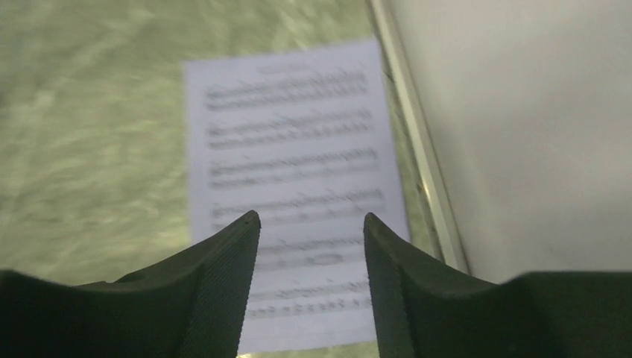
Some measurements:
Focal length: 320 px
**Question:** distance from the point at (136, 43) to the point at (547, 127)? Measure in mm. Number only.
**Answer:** 402

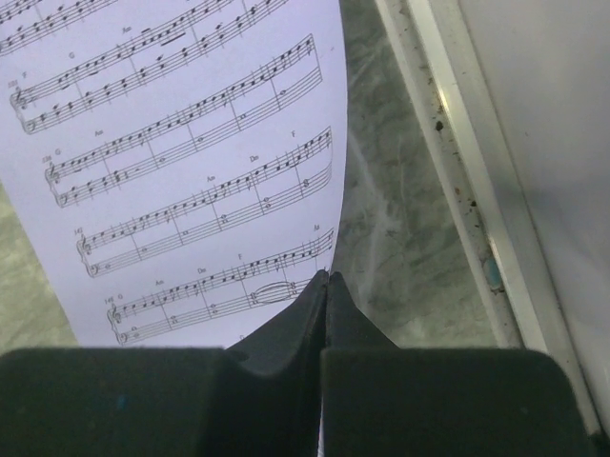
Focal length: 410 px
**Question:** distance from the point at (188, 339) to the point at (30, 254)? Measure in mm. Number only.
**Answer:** 103

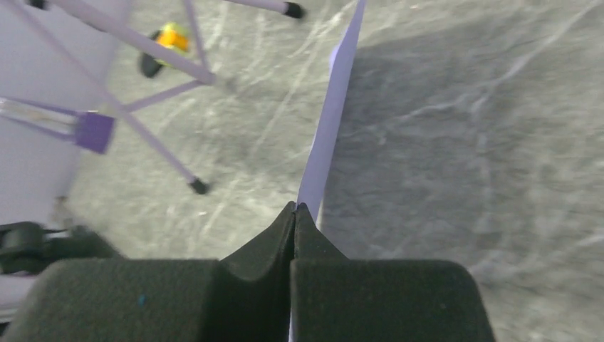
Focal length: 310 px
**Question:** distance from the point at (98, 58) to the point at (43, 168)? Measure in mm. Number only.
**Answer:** 328

